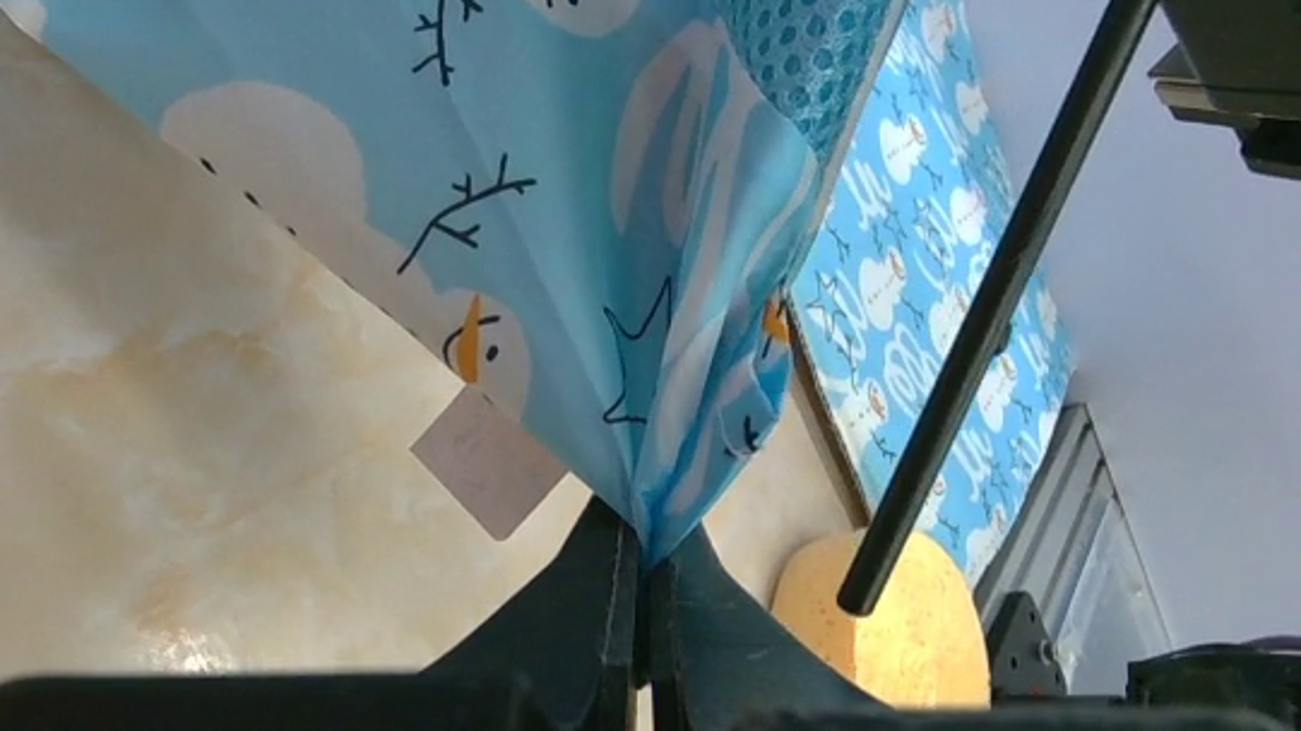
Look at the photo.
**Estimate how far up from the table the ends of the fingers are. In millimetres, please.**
108

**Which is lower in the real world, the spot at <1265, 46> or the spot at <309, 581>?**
spot at <309, 581>

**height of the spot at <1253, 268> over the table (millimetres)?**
121

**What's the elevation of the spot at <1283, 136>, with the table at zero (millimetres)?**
197

